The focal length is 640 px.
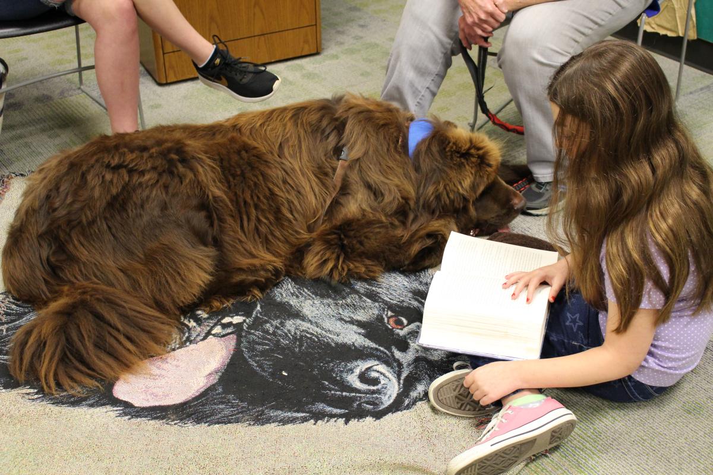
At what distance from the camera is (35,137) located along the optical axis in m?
2.80

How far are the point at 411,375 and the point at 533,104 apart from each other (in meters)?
1.15

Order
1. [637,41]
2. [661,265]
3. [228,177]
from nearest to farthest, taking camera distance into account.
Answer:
[661,265] → [228,177] → [637,41]

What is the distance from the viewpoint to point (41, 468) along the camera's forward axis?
1.37 metres

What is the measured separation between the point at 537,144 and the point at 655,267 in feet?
3.79

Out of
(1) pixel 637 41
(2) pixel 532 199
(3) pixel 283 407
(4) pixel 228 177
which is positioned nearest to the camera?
(3) pixel 283 407

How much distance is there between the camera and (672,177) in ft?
4.04

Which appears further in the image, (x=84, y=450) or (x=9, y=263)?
(x=9, y=263)

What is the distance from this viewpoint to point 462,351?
1.49 m

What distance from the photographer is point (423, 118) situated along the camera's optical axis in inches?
81.0

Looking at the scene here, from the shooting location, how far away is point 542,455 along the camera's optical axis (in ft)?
4.59

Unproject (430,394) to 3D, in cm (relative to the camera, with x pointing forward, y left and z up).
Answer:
(151, -17, -37)

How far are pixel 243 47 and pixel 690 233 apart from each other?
106 inches

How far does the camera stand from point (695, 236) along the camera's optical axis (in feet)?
4.01

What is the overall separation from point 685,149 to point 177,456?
1220 millimetres

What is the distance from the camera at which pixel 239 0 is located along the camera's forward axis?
3.26 m

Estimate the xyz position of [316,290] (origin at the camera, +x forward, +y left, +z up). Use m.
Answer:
(1.96, 0.12, -0.16)

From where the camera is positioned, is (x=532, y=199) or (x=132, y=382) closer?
(x=132, y=382)

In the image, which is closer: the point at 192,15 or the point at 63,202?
the point at 63,202

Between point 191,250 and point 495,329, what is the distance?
2.79 feet

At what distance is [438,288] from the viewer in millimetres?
1572

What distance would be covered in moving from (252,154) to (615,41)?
107cm

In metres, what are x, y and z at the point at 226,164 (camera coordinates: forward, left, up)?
(1.88, 0.38, 0.21)
